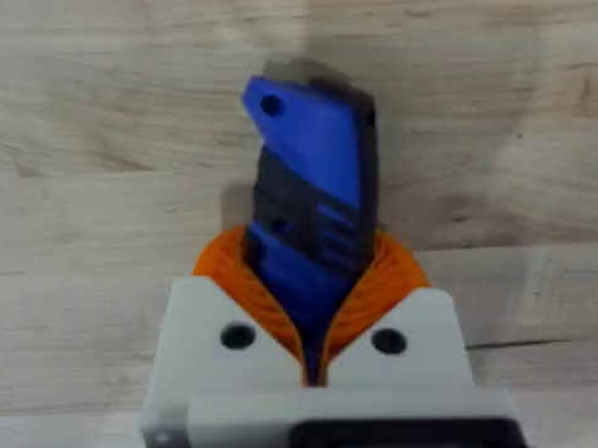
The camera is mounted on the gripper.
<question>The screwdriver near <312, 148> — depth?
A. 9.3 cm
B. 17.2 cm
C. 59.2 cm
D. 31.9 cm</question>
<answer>B</answer>
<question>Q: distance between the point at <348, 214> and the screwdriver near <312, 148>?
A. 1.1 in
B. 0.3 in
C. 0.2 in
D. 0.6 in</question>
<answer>A</answer>
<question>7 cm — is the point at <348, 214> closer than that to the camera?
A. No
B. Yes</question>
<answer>A</answer>
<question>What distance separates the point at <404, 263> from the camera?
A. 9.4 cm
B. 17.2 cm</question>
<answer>B</answer>
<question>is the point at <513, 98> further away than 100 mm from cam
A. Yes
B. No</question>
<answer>A</answer>
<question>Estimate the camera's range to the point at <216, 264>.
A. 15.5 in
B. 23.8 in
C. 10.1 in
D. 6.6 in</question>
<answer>D</answer>
